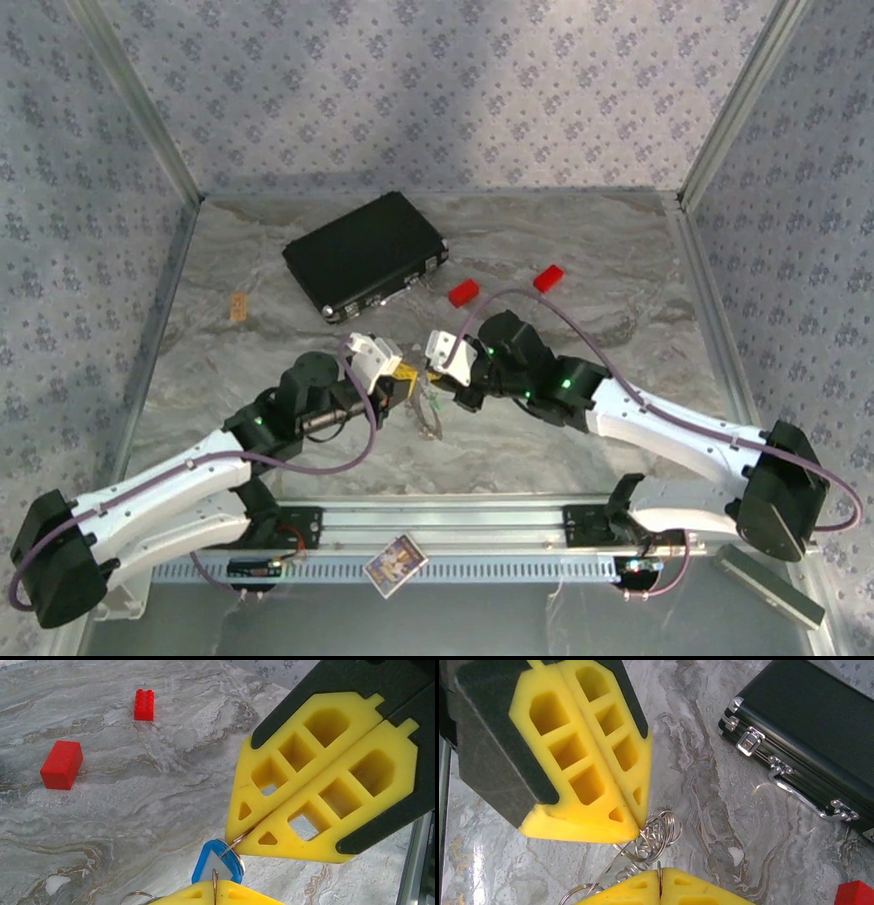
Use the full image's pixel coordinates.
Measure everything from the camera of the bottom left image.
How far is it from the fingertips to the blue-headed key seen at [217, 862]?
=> 1.8 centimeters.
